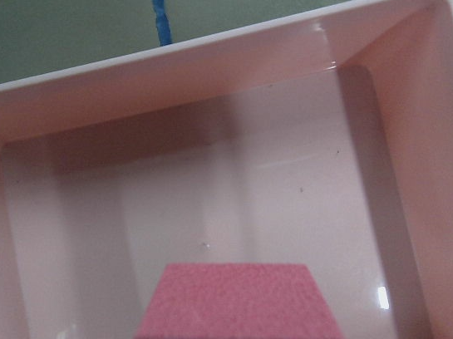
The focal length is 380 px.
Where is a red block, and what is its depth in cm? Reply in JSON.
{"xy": [212, 311], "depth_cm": 10.1}
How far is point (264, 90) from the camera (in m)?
0.299
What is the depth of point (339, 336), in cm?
9.3
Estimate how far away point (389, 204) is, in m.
0.285
